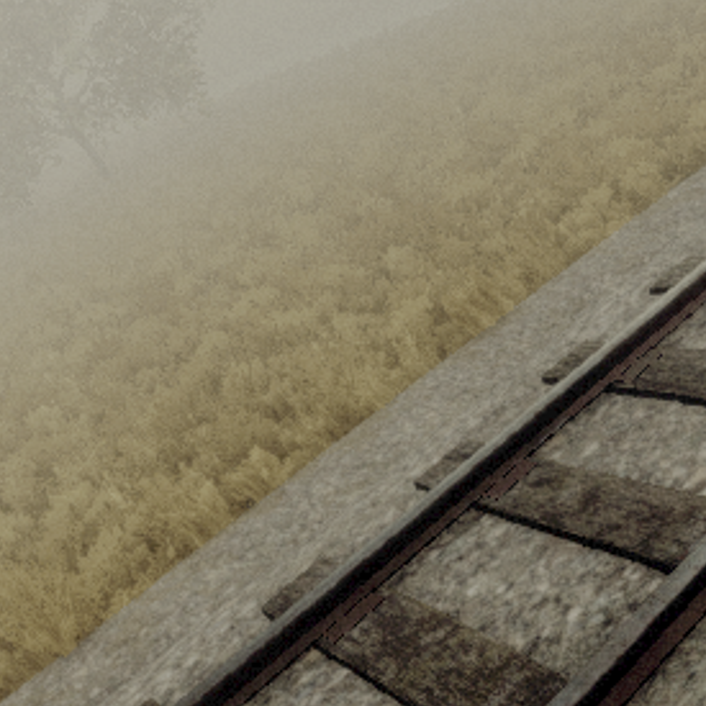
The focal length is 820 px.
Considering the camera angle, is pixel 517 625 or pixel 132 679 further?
pixel 132 679

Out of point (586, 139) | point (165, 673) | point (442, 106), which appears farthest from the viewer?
point (442, 106)

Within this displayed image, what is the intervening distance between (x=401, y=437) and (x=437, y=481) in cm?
112

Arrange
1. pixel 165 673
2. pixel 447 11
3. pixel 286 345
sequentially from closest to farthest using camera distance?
pixel 165 673 < pixel 286 345 < pixel 447 11

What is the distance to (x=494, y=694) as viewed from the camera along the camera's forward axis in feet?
10.7

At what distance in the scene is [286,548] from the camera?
5.27 metres

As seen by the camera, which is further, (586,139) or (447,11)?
(447,11)

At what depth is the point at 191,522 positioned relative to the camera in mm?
6412

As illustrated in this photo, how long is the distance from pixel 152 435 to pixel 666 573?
6.13m

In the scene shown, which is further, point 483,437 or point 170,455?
point 170,455

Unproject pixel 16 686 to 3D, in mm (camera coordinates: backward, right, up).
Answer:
(-5632, -2412, -2406)

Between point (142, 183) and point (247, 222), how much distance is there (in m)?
12.8

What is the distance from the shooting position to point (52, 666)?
5.16 metres

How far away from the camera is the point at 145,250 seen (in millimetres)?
16860

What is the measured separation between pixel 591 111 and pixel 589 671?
11.0 metres

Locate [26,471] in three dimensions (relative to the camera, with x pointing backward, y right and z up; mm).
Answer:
(-9190, -3639, -1375)

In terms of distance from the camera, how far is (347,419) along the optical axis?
7523 millimetres

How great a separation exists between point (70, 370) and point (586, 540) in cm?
981

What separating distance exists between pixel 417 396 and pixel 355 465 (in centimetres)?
93

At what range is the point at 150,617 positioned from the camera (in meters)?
5.16

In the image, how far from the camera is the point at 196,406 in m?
8.25

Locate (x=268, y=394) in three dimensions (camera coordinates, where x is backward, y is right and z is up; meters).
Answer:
(-8.17, -0.83, -0.46)

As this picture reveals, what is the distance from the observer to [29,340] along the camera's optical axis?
14.5 m
